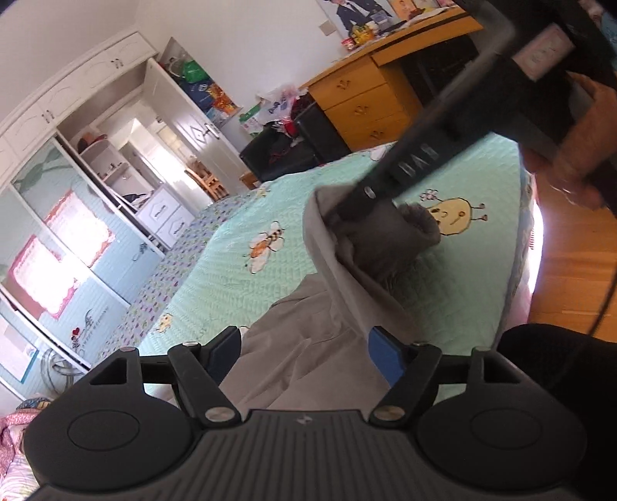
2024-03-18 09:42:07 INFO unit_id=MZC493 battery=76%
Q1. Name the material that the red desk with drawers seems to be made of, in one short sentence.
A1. The desk with drawers isn't red but orange-brown, and it looks like wood.

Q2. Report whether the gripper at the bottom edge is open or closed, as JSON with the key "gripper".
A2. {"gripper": "open"}

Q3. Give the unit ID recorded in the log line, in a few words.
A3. MZC493

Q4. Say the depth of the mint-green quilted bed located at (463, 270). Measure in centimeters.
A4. Approximately 30.6 centimetres.

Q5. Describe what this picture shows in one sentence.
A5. A tilted view of a bedroom shows a hand-held black device over a bed with grey fabric on it, with cupboards and a wooden desk in the background.

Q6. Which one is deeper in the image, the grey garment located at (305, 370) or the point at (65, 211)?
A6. Probably the point at (65, 211).

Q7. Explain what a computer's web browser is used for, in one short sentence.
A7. A web browser is used to open and view websites.

